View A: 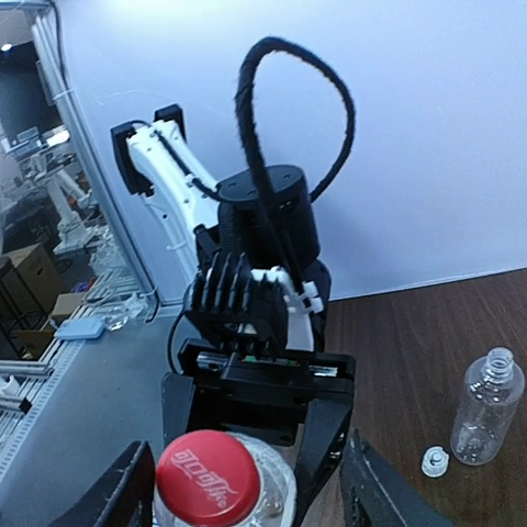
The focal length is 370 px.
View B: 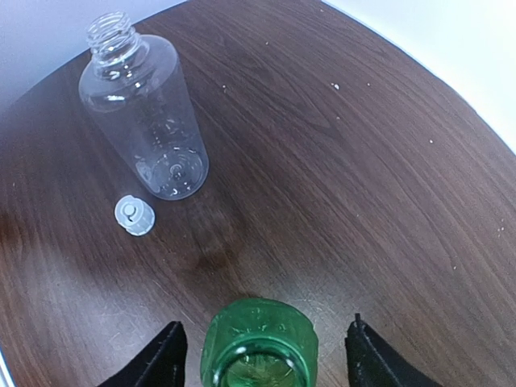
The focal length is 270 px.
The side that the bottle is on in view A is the right.
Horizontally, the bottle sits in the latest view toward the left.
